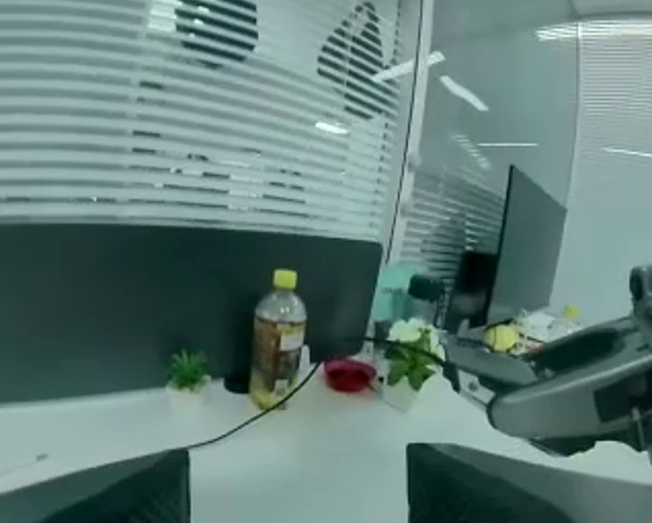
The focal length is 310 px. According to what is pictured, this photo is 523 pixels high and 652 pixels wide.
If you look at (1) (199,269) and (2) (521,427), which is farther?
(1) (199,269)

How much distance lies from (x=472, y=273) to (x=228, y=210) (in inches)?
25.54

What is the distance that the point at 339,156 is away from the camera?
1.857ft

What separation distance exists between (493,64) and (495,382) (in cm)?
98.1

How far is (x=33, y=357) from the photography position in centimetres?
27.4

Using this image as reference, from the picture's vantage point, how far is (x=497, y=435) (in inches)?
16.38

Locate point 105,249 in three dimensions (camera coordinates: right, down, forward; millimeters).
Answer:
(-258, -21, 314)

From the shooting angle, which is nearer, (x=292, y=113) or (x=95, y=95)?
(x=95, y=95)

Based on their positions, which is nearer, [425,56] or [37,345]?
[37,345]

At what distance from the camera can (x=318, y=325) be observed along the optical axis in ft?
1.756

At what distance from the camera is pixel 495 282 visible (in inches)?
25.65

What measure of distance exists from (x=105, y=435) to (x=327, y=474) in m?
0.274

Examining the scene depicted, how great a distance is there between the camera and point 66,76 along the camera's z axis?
0.301m

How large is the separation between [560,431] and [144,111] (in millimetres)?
529

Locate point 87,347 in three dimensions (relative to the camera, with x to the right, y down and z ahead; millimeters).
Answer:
(-303, 103, 316)

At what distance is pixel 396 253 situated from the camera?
0.652m

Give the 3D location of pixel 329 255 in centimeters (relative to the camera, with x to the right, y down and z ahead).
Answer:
(0.5, -1.1, 51.4)

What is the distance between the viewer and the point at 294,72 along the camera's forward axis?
19.28 inches

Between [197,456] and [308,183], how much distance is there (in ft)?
1.474

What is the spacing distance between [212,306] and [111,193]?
0.685 feet

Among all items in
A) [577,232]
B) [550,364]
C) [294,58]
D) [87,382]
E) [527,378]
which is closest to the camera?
[527,378]

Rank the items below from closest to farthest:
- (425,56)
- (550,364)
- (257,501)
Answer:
(550,364)
(257,501)
(425,56)

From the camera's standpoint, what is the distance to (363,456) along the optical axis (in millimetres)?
347
